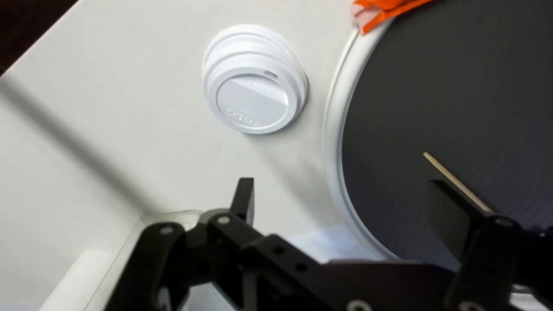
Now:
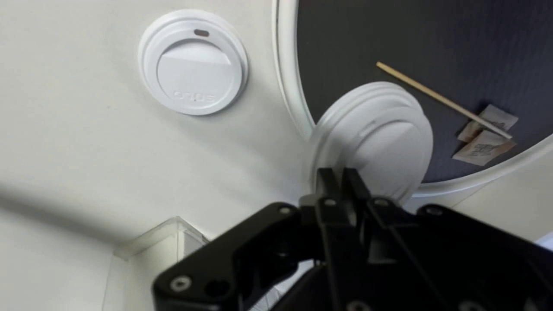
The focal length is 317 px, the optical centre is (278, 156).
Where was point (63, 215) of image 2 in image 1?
[111, 173]
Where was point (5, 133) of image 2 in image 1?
[89, 95]
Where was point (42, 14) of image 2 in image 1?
[146, 14]
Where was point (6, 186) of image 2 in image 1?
[77, 134]
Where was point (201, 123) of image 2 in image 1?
[246, 141]
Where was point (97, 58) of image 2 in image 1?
[177, 60]
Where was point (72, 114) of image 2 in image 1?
[143, 98]
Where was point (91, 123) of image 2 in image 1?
[156, 110]
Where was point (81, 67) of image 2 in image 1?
[162, 63]
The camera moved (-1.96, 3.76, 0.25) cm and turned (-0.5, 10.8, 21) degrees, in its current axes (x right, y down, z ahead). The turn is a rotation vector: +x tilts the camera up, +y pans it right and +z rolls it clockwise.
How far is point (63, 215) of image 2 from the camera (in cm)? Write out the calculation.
Same point in image 1: (111, 173)
Lens distortion: small
Without the rotation = (111, 173) rotated by (0.5, -10.8, -21) degrees = (47, 250)
Disparity in y = 250 − 215 = 35 px
Pixels from centre = 250 − 156 = 94 px
Depth = (focal length × move down − pixels from centre × move ahead) / disparity = (317 × 3.76 − 94 × 0.25) / 35 = (1191.92 − 23.5) / 35 = 1168.42 / 35 = 33.4 cm
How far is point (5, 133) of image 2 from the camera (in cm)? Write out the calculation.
Same point in image 1: (89, 95)
Lens distortion: small
Without the rotation = (89, 95) rotated by (0.5, -10.8, -21) degrees = (-15, 178)
Disparity in y = 178 − 133 = 45 px
Pixels from centre = 178 − 156 = 22 px
Depth = (focal length × move down − pixels from centre × move ahead) / disparity = (317 × 3.76 − 22 × 0.25) / 45 = (1191.92 − 5.5) / 45 = 1186.42 / 45 = 26.4 cm
